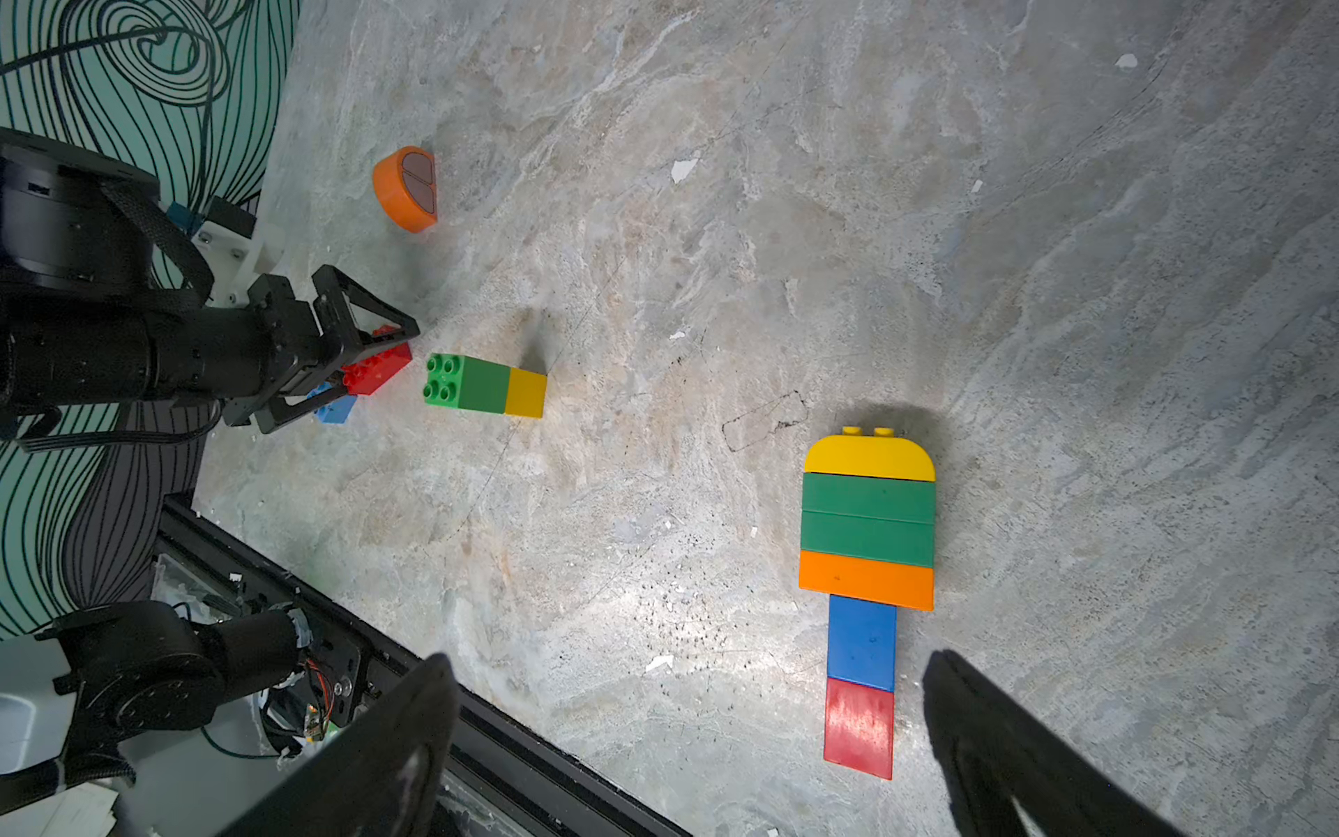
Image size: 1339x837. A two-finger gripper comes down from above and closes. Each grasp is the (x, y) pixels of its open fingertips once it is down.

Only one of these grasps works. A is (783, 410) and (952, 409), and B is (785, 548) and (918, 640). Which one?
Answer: B

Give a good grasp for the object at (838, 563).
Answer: [[787, 571], [952, 598]]

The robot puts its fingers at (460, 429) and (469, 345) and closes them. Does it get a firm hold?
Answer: Yes

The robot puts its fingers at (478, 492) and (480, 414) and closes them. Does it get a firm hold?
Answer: No

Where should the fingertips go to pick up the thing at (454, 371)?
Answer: [[480, 350], [483, 425]]

